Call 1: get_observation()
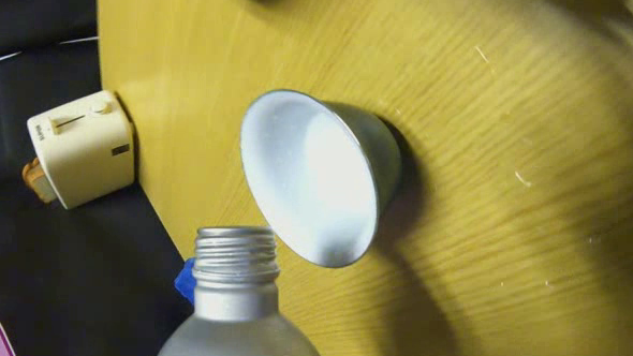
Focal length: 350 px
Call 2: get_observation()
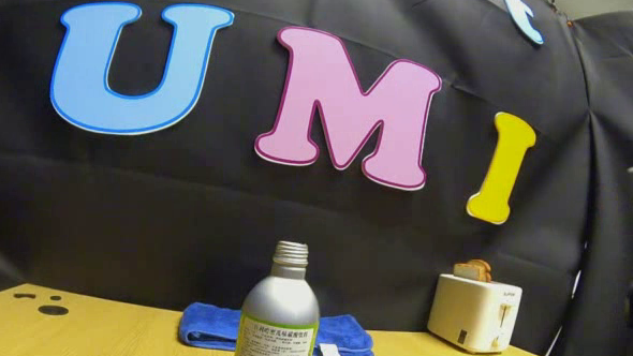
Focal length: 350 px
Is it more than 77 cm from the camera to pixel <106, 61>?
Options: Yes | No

No

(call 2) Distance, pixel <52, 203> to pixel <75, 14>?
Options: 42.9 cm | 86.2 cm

42.9 cm

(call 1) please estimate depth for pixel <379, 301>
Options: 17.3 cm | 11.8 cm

17.3 cm

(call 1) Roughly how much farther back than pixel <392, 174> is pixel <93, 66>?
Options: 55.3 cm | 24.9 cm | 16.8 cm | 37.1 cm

37.1 cm

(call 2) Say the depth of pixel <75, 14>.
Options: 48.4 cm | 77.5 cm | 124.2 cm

48.4 cm

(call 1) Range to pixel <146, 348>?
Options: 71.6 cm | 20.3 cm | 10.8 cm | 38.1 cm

38.1 cm

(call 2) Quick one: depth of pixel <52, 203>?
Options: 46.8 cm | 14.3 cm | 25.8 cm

46.8 cm

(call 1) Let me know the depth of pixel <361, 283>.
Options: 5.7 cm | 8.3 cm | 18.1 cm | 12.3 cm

18.1 cm

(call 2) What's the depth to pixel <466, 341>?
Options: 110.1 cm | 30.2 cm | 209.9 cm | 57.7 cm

57.7 cm

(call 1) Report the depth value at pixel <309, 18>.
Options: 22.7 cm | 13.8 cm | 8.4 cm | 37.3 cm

13.8 cm

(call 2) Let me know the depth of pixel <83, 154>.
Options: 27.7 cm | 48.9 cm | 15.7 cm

48.9 cm

